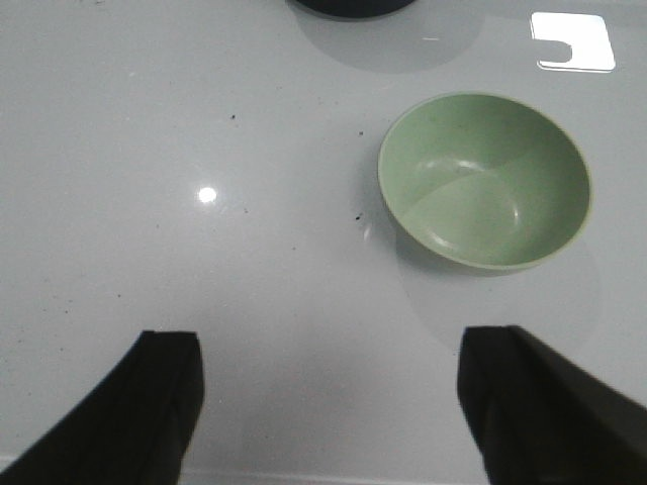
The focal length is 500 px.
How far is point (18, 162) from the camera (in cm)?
39.1
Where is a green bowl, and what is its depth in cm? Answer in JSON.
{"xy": [483, 179], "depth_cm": 37.8}
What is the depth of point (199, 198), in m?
0.38
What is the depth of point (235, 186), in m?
0.38
